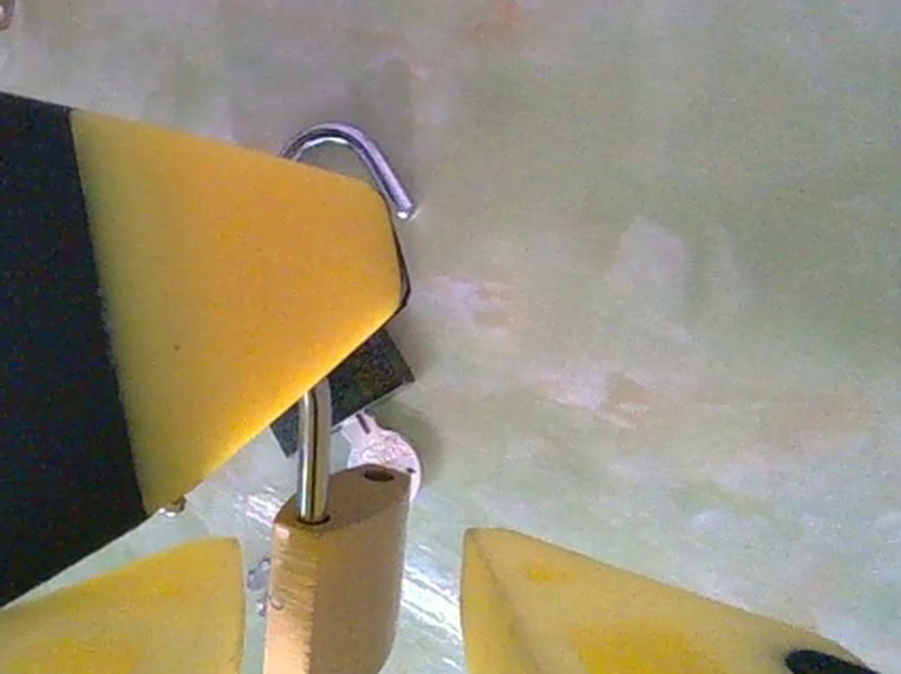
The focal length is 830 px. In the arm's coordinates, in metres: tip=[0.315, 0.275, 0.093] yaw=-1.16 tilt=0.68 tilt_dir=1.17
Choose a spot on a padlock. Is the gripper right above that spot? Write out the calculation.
Padlock: pixel (336, 588)
Going straight down, the gripper lands at: (352, 572)
Error right in the image ≈ -0.002 m
Error up in the image ≈ -0.001 m
Image right, in the arm's axes = (cos(yaw), sin(yaw)) = (cos(-1.16), sin(-1.16)) = (0.399, -0.917)
Image up, in the arm's axes = (-sin(yaw), cos(yaw)) = (0.917, 0.399)
Move = error right * image right + error up * image up = -0.002 * (0.399, -0.917) + (-0.001) * (0.917, 0.399) = (-0.002, 0.001) m
New position = tip + move = (0.315, 0.275) + (-0.002, 0.001) = (0.313, 0.276) m
Distance to move = sqrt((-0.002)^2 + 0.001^2) = 0.002 m
Lined up (within 0.02 m)? 0.002 < 0.02, so yes
